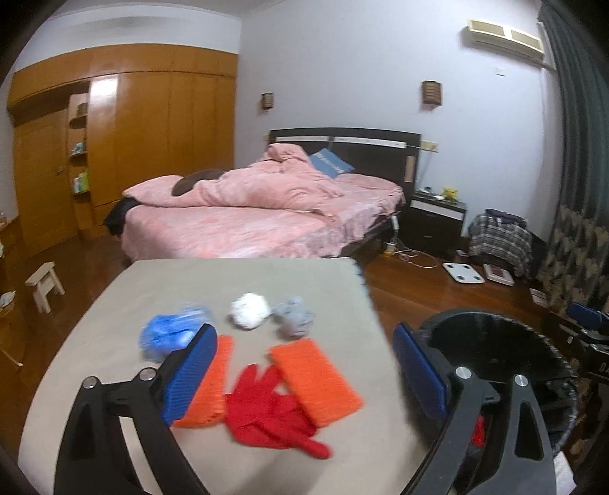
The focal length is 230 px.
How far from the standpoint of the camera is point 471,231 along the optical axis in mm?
1646

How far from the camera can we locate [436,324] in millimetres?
320

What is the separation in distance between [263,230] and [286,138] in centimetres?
228.2

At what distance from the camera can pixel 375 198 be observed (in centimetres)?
161.2

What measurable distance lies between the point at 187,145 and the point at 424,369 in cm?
354.1

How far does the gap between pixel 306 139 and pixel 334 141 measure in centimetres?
38.9

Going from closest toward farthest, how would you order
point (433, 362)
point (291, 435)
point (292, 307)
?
point (433, 362)
point (291, 435)
point (292, 307)

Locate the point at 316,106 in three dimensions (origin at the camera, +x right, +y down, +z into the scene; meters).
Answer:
(0.142, -1.802, 2.319)

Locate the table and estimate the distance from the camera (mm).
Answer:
(114, 343), 271 mm

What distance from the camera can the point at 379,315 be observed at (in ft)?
3.76

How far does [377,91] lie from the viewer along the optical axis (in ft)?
6.09

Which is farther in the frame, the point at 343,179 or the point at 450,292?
the point at 343,179

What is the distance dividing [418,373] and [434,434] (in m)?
0.18

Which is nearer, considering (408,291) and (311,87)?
(408,291)

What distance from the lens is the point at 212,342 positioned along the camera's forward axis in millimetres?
105

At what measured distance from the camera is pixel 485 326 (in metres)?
0.34

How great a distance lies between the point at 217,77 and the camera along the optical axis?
2.55m

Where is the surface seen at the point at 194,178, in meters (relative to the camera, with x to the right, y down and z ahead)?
(-0.688, -0.502, 1.279)
